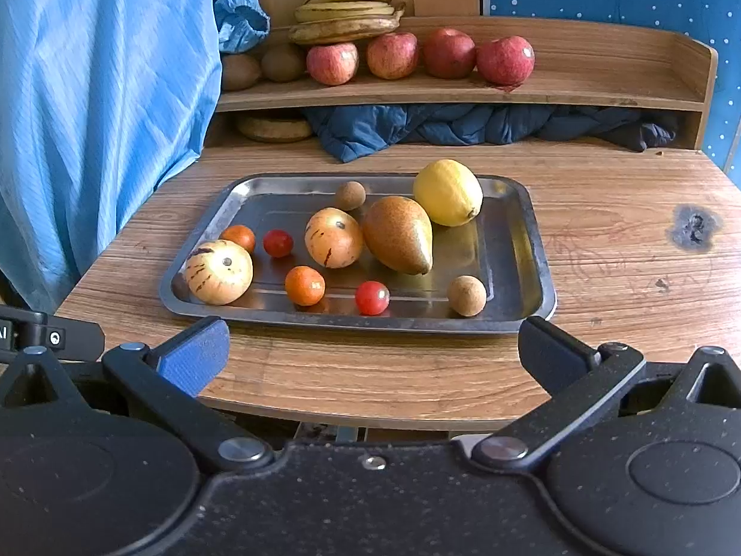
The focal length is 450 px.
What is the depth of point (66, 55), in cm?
35.1
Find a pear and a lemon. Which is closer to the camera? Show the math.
Pear: pixel (396, 227), depth ≈ 32.6 cm
Lemon: pixel (446, 187), depth ≈ 36.9 cm
Comparison: 32.6 < 36.9
Answer: pear
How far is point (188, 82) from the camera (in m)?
0.482
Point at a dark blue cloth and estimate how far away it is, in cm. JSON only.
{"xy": [350, 133], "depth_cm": 51.4}
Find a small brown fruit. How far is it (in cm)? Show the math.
Pixel: (466, 292)
Edges: (447, 295), (486, 295)
Size in the image = 486 − 447 = 39 px
Real size ≈ 2.7 cm
Distance = focal length × real size / size in the image = 450 × 2.7 / 39 = 31.2 cm
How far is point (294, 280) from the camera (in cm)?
31.5
